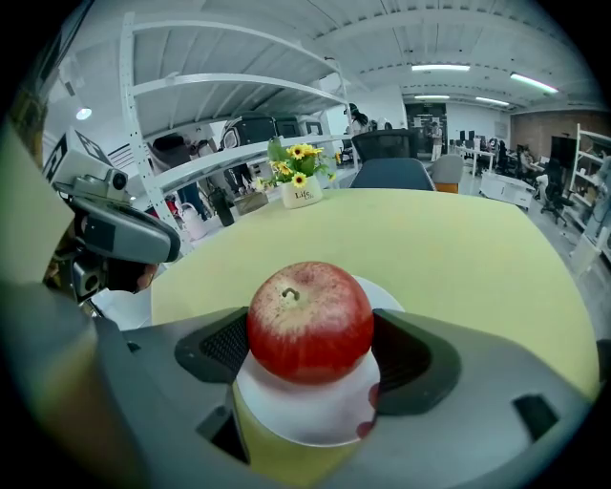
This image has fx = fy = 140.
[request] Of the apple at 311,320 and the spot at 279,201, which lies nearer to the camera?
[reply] The apple at 311,320.
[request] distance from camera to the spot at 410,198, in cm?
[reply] Roughly 32.2 cm.
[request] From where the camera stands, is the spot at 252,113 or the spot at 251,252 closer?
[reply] The spot at 251,252.
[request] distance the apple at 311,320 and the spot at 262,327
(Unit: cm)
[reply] Roughly 2.4 cm.
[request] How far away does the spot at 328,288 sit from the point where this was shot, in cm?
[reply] Roughly 7.0 cm.
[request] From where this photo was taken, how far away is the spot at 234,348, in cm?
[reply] Roughly 6.2 cm.
